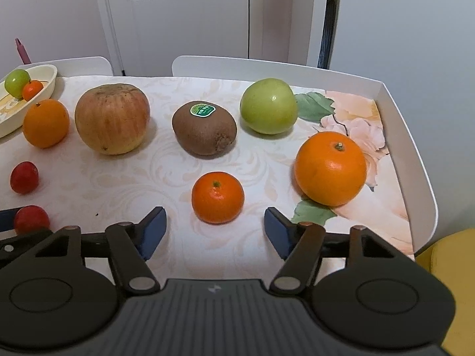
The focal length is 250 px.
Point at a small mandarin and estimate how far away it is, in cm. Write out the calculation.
Location: (217, 197)
Endpoints: (191, 198), (244, 198)
Apparent size = 244 - 191 = 53 px
Real size ≈ 3.7 cm
Depth = focal length · real size / apparent size = 250 · 3.7 / 53 = 17.5 cm
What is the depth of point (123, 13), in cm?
112.2
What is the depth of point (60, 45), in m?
0.937
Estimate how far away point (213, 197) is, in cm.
16.1
